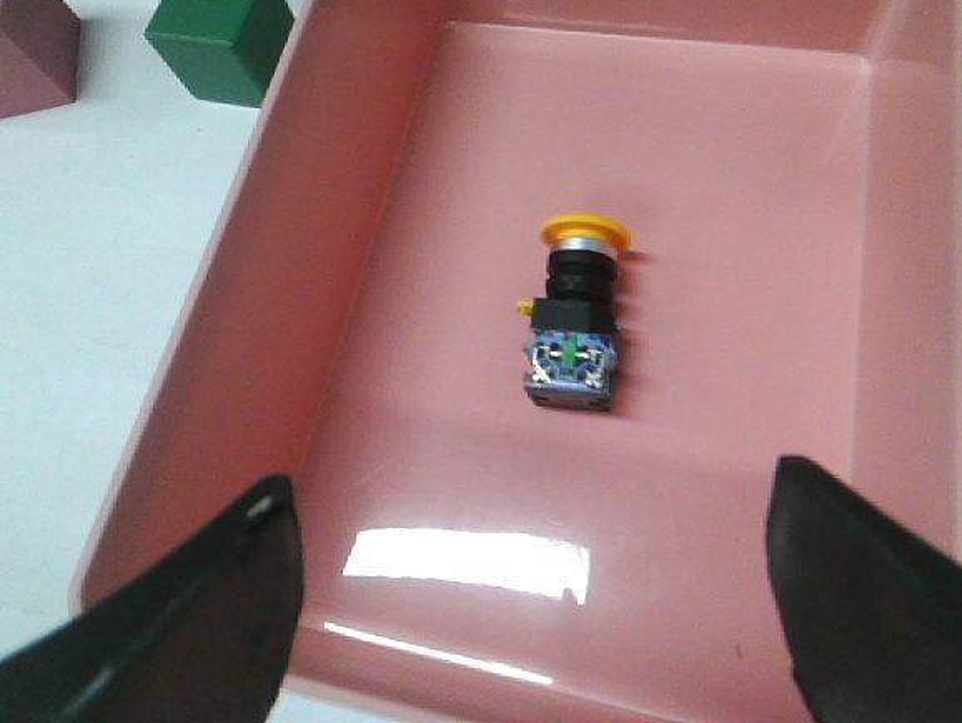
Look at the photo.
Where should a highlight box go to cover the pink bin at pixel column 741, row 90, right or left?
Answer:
right
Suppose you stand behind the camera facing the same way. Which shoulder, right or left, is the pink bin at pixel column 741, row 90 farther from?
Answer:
left
